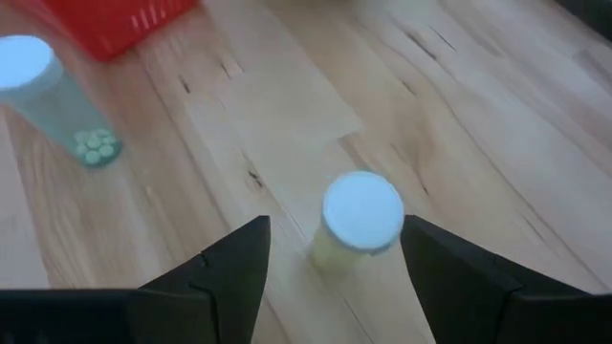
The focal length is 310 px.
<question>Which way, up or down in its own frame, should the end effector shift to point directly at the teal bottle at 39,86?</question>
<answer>up</answer>
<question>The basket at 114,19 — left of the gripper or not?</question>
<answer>Yep.</answer>
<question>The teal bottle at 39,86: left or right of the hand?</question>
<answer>left</answer>
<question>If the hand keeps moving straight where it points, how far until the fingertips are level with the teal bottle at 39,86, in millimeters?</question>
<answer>21</answer>
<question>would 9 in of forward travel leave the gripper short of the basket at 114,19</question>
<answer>Nope.</answer>
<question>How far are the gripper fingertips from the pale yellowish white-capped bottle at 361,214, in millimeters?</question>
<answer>17</answer>
